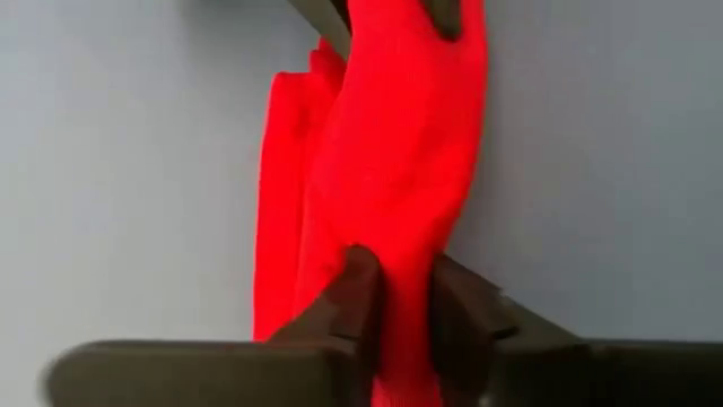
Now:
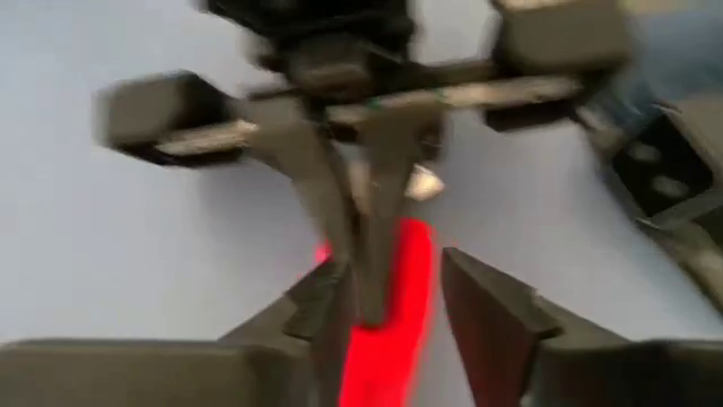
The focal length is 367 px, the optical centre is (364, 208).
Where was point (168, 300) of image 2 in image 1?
[153, 52]
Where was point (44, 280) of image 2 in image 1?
[59, 44]
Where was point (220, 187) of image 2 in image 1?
out of view
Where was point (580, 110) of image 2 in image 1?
moved
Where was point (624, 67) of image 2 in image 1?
moved
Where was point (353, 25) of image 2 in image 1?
out of view
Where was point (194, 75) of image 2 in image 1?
moved
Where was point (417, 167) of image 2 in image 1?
out of view
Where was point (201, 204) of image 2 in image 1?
out of view
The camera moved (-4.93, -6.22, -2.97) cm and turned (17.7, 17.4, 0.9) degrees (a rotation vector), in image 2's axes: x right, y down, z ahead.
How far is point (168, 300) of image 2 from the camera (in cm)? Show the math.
Match in image 1: (153, 52)
Lens distortion: small
Without the rotation = (153, 52) rotated by (-17.7, -17.4, -0.9) degrees = (-4, 156)
Disparity in x = -4 - 168 = -172 px
Pixels from centre = -4 - 364 = -368 px
Depth = (focal length * move right - pixels from centre * move ahead) / disparity = (367 * (-4.93) - (-368) * (-2.97)) / (-172) = (-1809.31 - 1092.96) / (-172) = -2902.27 / (-172) = 16.9 cm
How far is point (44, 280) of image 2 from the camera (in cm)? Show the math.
Match in image 1: (59, 44)
Lens distortion: small
Without the rotation = (59, 44) rotated by (-17.7, -17.4, -0.9) degrees = (-150, 139)
Disparity in x = -150 - 44 = -194 px
Pixels from centre = -150 - 364 = -514 px
Depth = (focal length * move right - pixels from centre * move ahead) / disparity = (367 * (-4.93) - (-514) * (-2.97)) / (-194) = (-1809.31 - 1526.58) / (-194) = -3335.89 / (-194) = 17.2 cm
